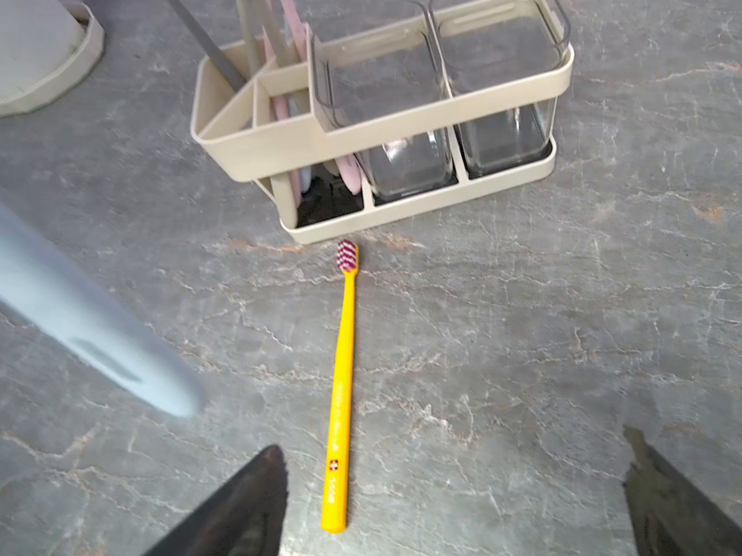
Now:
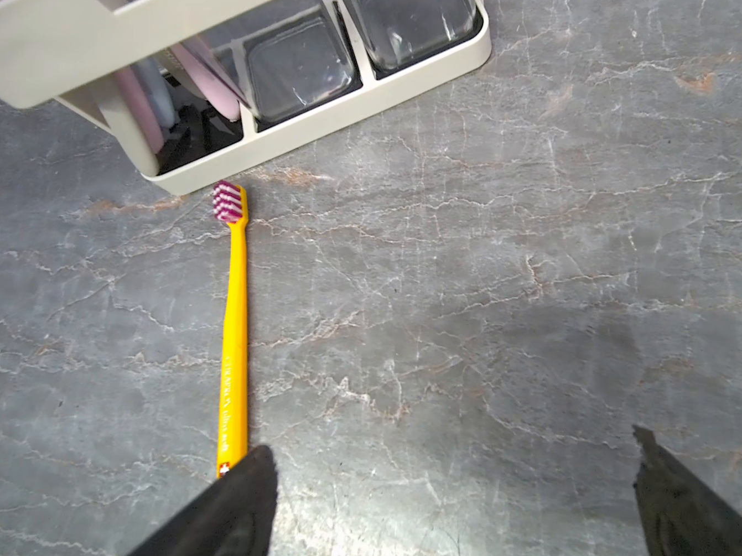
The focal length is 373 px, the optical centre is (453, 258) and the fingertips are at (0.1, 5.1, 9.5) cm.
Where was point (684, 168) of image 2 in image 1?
[697, 276]
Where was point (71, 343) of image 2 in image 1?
[206, 349]
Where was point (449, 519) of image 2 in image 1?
[506, 526]
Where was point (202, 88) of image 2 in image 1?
[340, 169]
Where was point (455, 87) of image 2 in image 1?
[524, 189]
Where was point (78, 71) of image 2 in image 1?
[287, 163]
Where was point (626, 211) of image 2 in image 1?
[652, 303]
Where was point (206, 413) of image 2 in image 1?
[315, 419]
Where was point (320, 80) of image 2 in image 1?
[426, 174]
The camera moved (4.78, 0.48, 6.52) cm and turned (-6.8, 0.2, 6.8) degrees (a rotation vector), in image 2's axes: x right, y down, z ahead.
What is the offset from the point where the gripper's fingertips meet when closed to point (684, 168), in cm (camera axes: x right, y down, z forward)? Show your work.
Match in image 1: (697, 276)
Lens distortion: small, but non-square pixels can throw off triangulation
Depth by eye ≈ 19.7 cm
Right of the camera ≈ 12.2 cm
Down from the camera ≈ -4.4 cm
Offset = (right, down, depth) − fingertips = (12.2, -4.4, 19.7) − (0.1, 5.1, 9.5) = (12.1, -9.5, 10.2) cm
Between the fingers? no
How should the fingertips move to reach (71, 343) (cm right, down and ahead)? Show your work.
Match in image 1: (206, 349)
Lens distortion: small
Without the rotation = (206, 349) rotated by (6.8, -0.2, -6.8) degrees = (220, 331)
Parallax in x = 220 − 71 = 149 px
Pixels from centre = 220 − 453 = -233 px
Depth = (focal length × move right − pixels from centre × move ahead) / parallax = (373 × 4.78 − (-233) × 6.52) / 149 = (1782.94 − (-1519.16)) / 149 = 3302.1 / 149 = 22.2 cm
Right of the camera ≈ -22.8 cm
Down from the camera ≈ 4.7 cm
Offset = (right, down, depth) − fingertips = (-22.8, 4.7, 22.2) − (0.1, 5.1, 9.5) = (-22.9, -0.4, 12.7) cm
Between the fingers? no
